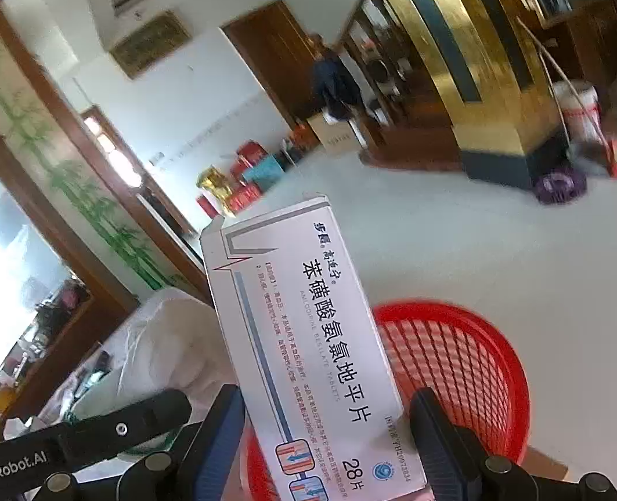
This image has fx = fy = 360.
[request] how far away is the spot at pixel x=578, y=73 from the camera in this shot
In feet, please. Digits only.
[reply] 4.8
[request] Tell me how far into the scene the spot at pixel x=406, y=231 sits, measured from the camera. In feet, please. Digits only.
[reply] 6.3
[request] i need the depth for the spot at pixel x=140, y=173
In feet, please. Digits only.
[reply] 13.2
[request] How far off is the spot at pixel x=586, y=242 from whoever took this picture? In feet, please. Digits only.
[reply] 3.7
[request] What's the length of the vector from the spot at pixel x=140, y=173 to the spot at pixel x=406, y=231? In feet, please. Digits only.
[reply] 11.4
